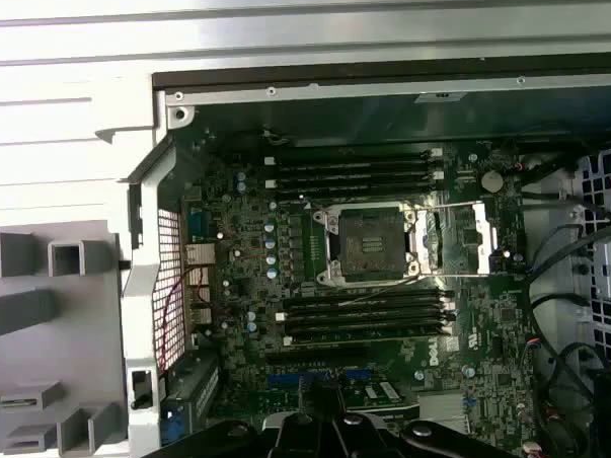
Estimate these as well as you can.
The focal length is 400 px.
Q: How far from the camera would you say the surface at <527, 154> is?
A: ~39.2 centimetres.
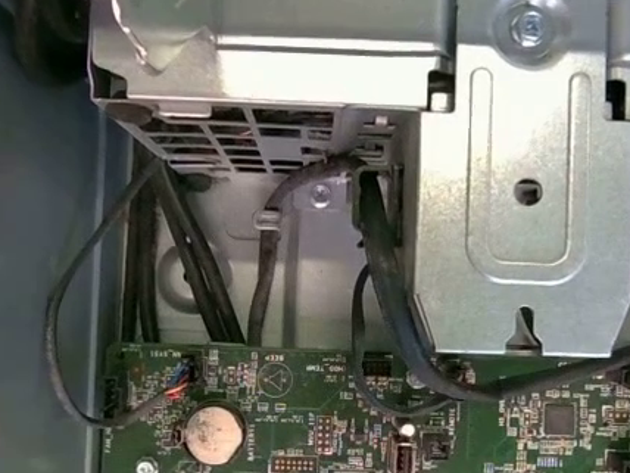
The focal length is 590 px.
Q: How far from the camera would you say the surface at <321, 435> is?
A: ~20.3 centimetres.
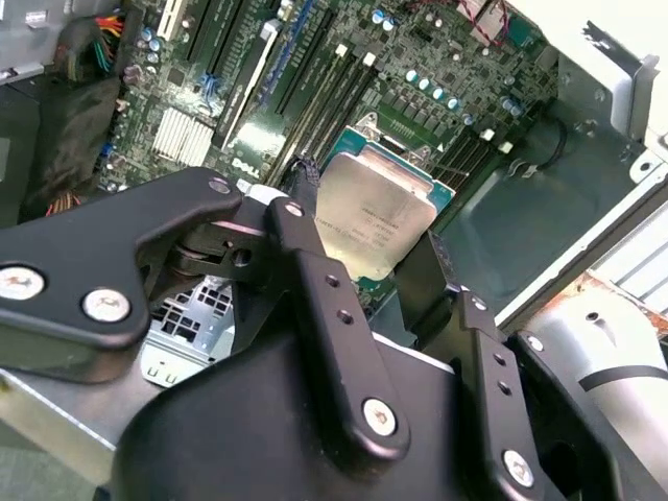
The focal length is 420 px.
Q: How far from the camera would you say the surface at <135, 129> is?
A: ~36.0 centimetres.
